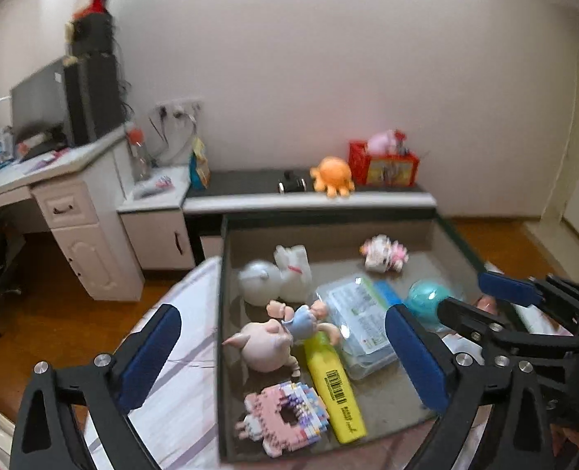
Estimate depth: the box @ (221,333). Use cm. Approx. 16.6 cm.
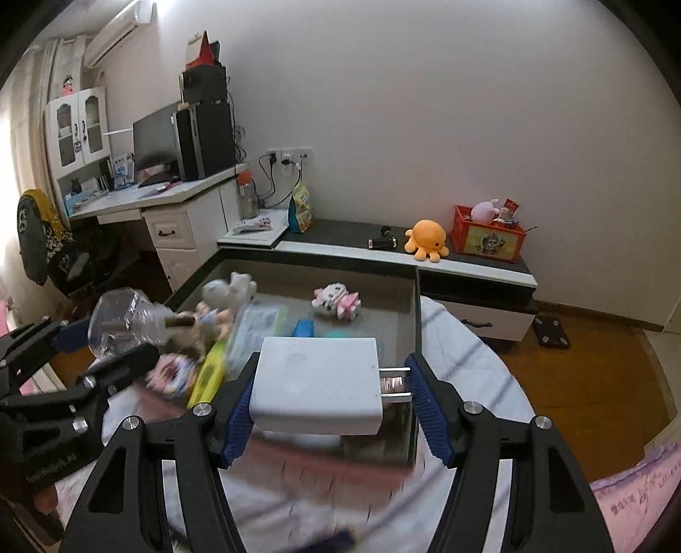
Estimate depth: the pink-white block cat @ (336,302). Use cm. Approx. 30.5 cm.
